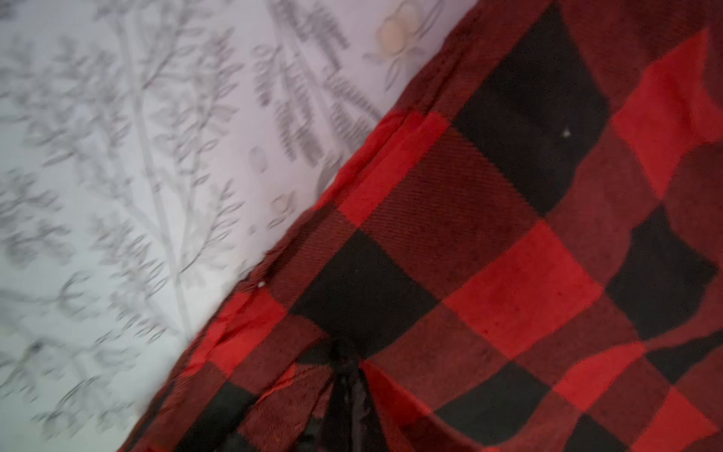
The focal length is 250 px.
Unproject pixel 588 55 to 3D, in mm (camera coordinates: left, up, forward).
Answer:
(-77, 55, 82)

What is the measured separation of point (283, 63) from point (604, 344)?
17.4cm

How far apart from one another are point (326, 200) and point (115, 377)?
0.355 feet

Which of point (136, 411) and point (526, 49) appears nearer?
point (526, 49)

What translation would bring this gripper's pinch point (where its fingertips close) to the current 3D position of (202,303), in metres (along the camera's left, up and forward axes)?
(0.058, 0.026, 0.005)

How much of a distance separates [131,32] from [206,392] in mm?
120

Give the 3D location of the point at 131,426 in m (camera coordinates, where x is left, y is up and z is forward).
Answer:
(0.094, -0.076, 0.107)

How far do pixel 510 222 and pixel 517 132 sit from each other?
0.097 feet

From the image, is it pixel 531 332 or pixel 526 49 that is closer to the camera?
pixel 526 49

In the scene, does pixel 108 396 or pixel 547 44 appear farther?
pixel 108 396

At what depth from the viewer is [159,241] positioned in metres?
0.092

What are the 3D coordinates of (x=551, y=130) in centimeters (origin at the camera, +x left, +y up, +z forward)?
(-6.7, 3.3, 8.5)

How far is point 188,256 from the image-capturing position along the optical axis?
0.095 metres

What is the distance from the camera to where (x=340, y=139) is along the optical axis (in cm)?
9.2

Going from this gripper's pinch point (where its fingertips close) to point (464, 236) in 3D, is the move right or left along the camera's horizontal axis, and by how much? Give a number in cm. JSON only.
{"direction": "right", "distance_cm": 4.3}

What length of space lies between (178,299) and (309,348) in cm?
5.4

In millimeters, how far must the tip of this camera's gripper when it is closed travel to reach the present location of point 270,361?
34

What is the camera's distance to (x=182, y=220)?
0.092 m

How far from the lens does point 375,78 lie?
89 mm

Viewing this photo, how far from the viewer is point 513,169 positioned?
0.088 metres

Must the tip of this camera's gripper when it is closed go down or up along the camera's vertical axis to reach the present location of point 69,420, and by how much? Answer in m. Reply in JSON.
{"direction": "down", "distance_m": 0.020}

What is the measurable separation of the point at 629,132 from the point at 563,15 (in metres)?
0.045

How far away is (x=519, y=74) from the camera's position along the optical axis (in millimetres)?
84

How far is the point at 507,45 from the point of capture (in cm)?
8.4

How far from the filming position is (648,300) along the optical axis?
4.40 inches
